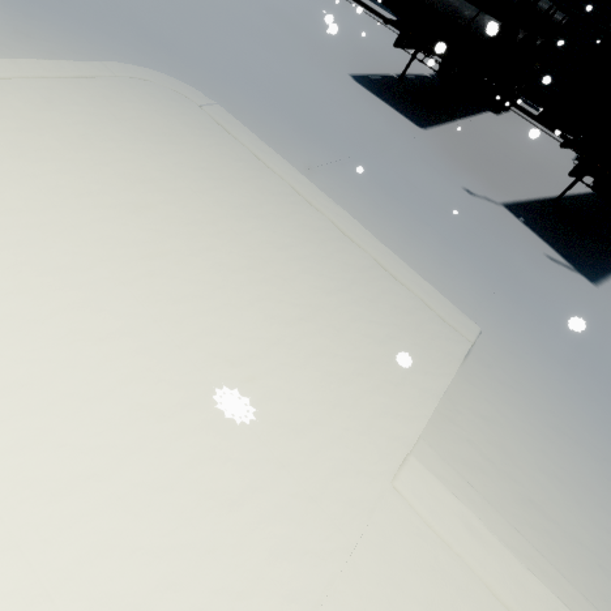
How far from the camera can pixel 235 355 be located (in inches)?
119

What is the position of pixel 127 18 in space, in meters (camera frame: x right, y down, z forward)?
(-3.05, -4.92, 6.53)

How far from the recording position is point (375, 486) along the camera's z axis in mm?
2897

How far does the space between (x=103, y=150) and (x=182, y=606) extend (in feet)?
11.8

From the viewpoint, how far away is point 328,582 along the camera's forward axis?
2407 millimetres

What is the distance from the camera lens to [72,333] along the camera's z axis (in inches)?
101

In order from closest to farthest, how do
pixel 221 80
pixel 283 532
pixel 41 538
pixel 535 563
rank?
pixel 41 538
pixel 283 532
pixel 535 563
pixel 221 80

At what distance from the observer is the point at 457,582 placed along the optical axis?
108 inches

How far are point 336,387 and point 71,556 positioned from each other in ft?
6.31

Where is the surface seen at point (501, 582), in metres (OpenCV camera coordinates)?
(1.20, 1.70, 2.86)

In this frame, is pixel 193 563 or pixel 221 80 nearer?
pixel 193 563

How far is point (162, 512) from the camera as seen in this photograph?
2.22m

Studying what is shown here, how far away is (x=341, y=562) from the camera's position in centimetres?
251

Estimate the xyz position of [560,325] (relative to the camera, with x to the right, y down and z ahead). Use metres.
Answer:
(3.54, 0.24, 6.15)

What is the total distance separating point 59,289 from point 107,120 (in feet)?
7.60

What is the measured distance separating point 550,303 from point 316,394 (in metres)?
4.91

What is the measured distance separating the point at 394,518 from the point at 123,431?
5.77ft

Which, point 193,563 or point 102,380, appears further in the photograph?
point 102,380

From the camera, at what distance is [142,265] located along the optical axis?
10.3 feet

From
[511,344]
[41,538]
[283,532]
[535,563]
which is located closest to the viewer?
[41,538]

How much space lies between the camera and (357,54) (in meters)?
11.8

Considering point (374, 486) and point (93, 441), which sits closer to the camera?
point (93, 441)

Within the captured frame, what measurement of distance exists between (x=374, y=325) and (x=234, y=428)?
174 cm
